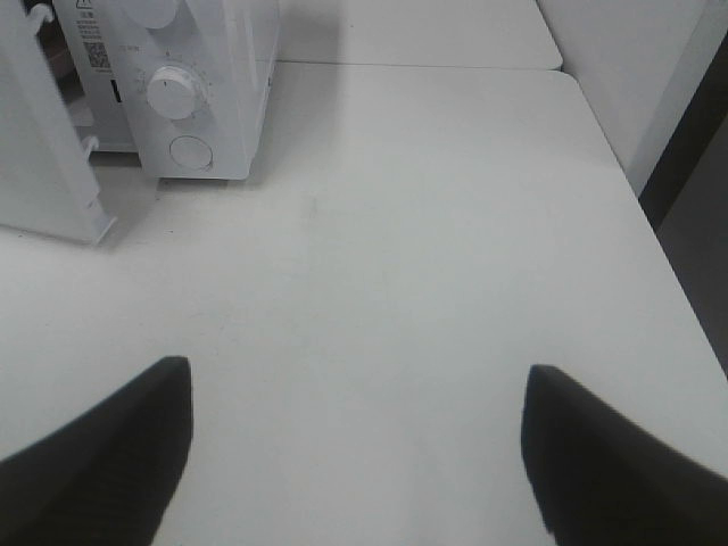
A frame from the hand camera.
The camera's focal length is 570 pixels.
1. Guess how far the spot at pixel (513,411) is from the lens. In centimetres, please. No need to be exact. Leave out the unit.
37
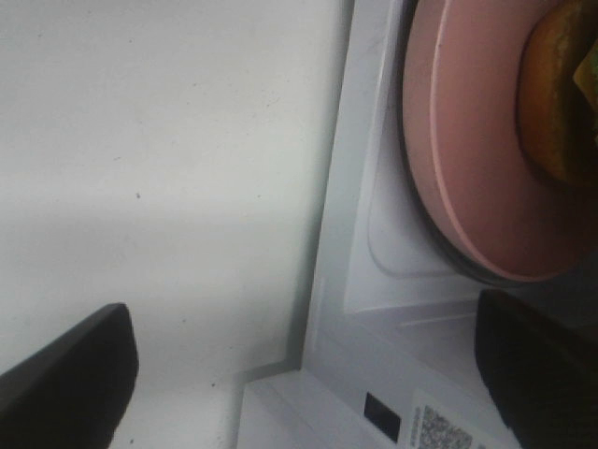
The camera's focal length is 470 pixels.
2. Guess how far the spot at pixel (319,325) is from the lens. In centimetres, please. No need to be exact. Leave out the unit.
24
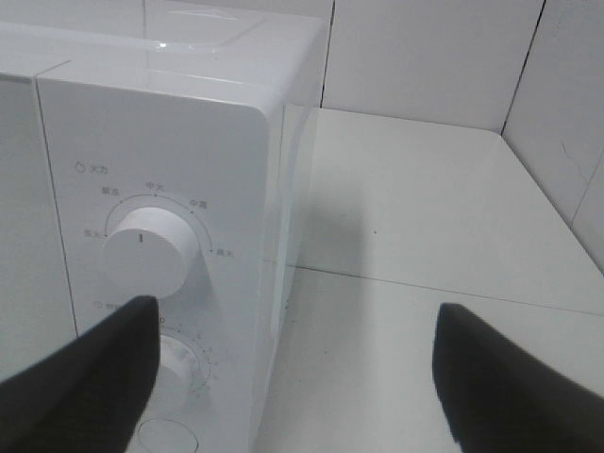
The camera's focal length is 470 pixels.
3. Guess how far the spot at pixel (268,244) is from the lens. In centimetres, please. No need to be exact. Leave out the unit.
23
